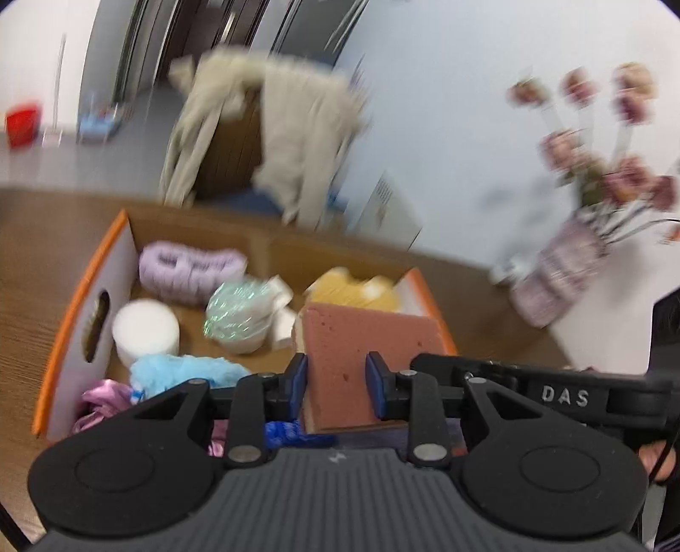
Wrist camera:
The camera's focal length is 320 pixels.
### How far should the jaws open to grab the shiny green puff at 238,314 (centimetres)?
That'd be about 5.9 centimetres.

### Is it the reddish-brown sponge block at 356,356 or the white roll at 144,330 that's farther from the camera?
The farther one is the white roll.

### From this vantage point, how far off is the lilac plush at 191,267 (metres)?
The camera is 0.262 metres from the lilac plush at 191,267.

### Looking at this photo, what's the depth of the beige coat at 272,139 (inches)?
I'd estimate 32.4 inches.

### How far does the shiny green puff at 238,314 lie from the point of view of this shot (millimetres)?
Close to 255 millimetres.

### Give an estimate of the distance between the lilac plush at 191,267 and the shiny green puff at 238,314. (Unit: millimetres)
I'd say 63 millimetres.

